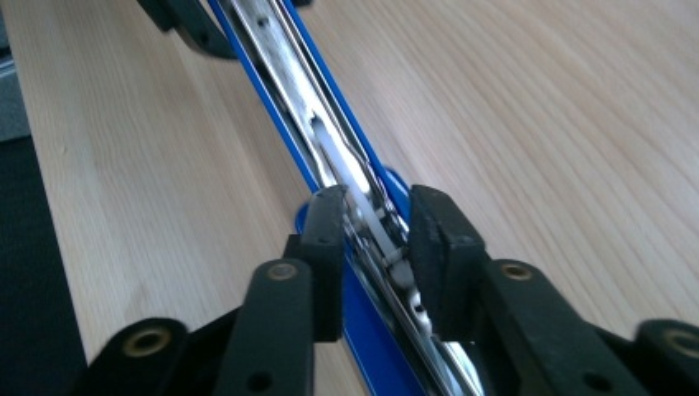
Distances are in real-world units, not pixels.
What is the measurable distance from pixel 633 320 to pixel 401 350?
96 millimetres

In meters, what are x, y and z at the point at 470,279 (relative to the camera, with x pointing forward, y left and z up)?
(0.074, -0.025, -0.017)

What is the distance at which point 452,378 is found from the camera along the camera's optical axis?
0.304ft

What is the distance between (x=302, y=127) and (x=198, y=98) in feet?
0.331

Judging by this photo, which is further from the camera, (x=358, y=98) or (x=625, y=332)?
(x=358, y=98)

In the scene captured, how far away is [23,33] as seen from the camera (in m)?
0.198

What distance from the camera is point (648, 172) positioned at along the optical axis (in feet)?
0.511

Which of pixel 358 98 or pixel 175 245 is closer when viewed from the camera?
pixel 175 245

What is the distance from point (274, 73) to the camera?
10.3 cm

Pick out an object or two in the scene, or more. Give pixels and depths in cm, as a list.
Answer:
- stapler (330, 141): 10.4 cm

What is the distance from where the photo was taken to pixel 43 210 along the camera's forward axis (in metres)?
0.199

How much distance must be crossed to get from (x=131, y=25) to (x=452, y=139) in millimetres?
183

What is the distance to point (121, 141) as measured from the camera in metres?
0.172

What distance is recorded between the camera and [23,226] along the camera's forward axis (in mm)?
195

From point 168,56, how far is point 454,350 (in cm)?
19.2

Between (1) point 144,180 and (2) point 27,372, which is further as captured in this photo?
(2) point 27,372

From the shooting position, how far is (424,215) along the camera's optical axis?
3.36 inches

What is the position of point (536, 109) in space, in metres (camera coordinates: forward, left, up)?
(0.168, -0.088, 0.041)
